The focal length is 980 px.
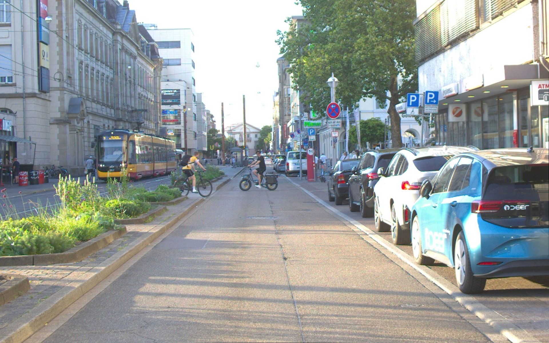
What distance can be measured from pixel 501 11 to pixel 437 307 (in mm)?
18853

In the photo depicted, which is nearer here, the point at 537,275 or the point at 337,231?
the point at 537,275

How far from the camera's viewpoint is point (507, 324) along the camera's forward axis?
8.92 m

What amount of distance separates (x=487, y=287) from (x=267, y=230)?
1029 cm

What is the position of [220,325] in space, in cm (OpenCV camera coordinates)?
(-47, 142, 892)

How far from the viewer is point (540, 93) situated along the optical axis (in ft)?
75.4

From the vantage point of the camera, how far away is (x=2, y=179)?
5919 cm

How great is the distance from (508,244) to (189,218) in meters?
15.2

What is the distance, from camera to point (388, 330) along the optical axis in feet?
28.4

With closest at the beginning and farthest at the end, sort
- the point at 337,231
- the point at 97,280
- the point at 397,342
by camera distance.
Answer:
1. the point at 397,342
2. the point at 97,280
3. the point at 337,231

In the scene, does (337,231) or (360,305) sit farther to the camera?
(337,231)

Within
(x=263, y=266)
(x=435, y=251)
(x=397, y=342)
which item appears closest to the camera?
(x=397, y=342)

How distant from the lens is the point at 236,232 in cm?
1989

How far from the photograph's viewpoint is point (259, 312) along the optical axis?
9.60m

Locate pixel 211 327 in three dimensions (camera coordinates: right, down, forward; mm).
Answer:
(-552, 1432, 8832)

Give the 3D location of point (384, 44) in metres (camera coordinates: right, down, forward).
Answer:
(5.89, -6.47, 51.62)

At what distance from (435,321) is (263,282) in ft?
10.2

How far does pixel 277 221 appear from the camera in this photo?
910 inches

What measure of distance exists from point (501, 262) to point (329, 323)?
81.5 inches

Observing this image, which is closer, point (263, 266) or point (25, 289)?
point (25, 289)

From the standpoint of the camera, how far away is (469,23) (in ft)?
102

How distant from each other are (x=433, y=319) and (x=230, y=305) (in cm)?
216

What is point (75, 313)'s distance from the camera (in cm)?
959
